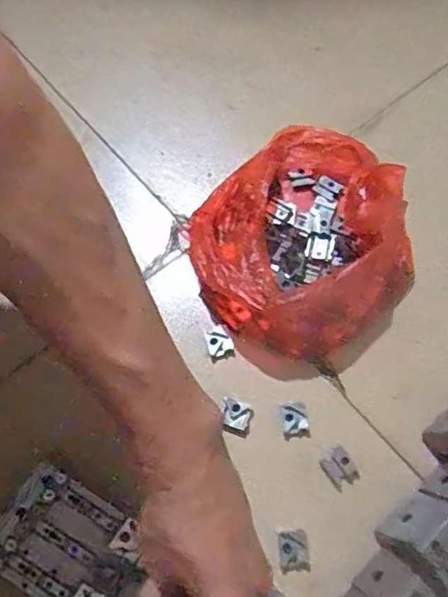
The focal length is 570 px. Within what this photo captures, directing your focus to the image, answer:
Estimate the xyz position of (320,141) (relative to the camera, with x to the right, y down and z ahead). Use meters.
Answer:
(0.102, -0.165, 0.588)

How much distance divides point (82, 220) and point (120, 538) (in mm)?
243

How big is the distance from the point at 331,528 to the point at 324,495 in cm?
2.5

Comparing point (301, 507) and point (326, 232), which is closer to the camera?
point (301, 507)

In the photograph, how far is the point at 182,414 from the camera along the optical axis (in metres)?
0.32

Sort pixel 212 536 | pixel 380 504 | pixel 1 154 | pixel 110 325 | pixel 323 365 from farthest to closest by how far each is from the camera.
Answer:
pixel 323 365
pixel 380 504
pixel 212 536
pixel 110 325
pixel 1 154

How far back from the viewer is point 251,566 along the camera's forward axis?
1.105ft

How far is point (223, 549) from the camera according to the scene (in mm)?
331

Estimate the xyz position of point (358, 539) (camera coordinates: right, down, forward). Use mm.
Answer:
(105, 187, 442)

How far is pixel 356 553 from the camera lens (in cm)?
43.9

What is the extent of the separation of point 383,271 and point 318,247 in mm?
77

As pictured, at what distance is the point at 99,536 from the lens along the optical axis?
0.41 m

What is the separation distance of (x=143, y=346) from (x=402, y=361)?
0.29 m

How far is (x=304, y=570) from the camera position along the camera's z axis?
1.431 ft

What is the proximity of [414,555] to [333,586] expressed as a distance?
0.249 ft

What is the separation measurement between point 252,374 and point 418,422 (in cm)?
14.8

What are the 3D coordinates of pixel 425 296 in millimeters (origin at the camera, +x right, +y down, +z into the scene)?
(194, -2, 533)

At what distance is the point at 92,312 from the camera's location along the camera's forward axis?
294 millimetres

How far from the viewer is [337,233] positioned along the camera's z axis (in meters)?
0.55

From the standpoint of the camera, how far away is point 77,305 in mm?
291

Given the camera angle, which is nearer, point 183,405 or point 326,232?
point 183,405

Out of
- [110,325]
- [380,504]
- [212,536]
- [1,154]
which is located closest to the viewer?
[1,154]

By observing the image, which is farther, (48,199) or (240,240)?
(240,240)
